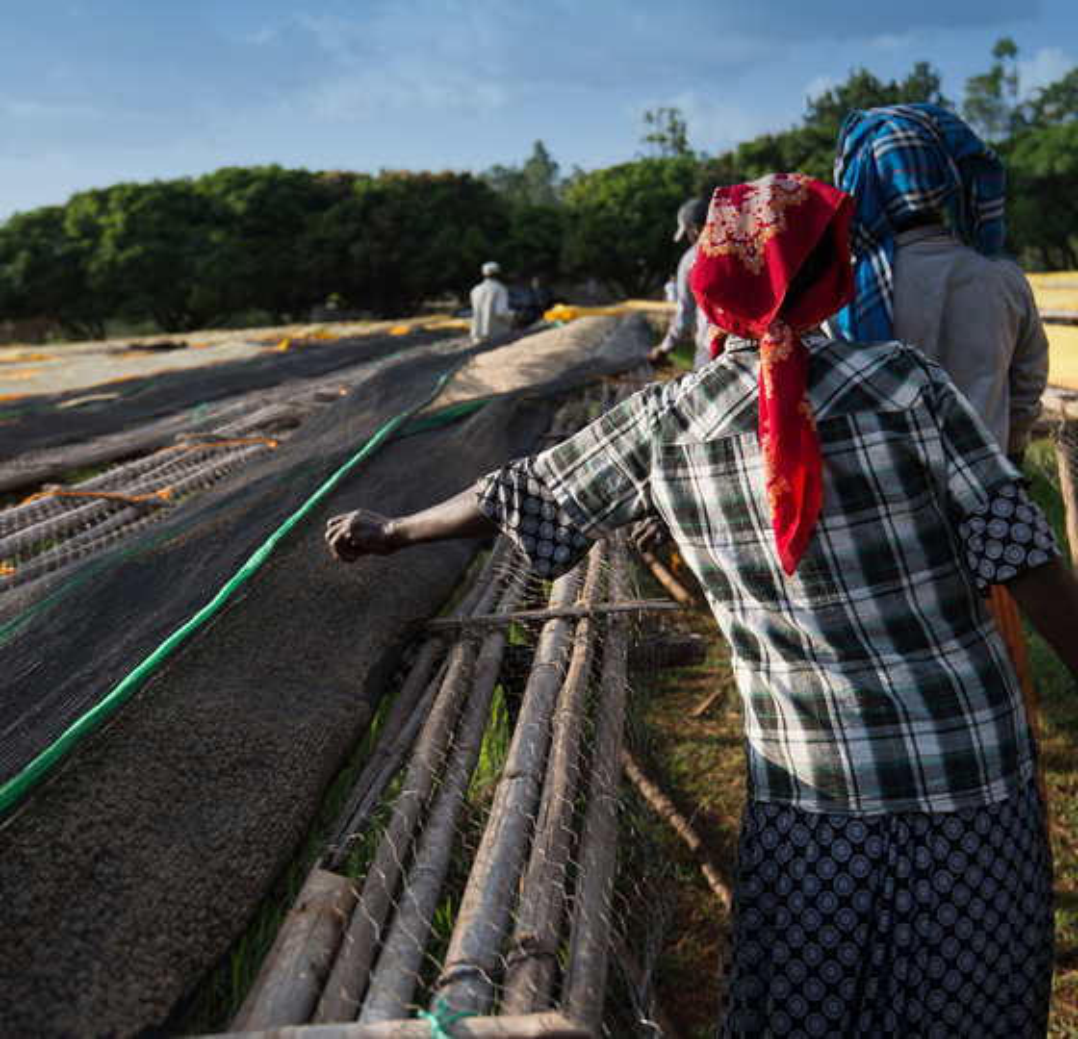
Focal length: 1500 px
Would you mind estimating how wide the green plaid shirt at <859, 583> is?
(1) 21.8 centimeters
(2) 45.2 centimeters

(2)

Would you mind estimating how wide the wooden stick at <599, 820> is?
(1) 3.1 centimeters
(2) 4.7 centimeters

(2)

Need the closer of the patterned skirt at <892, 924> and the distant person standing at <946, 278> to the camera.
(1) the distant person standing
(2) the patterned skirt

(2)

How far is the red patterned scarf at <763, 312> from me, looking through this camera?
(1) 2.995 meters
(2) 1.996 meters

(2)

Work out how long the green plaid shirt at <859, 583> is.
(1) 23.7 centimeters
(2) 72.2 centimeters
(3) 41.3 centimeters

(2)

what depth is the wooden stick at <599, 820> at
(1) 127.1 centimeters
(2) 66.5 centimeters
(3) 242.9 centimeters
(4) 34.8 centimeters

(3)

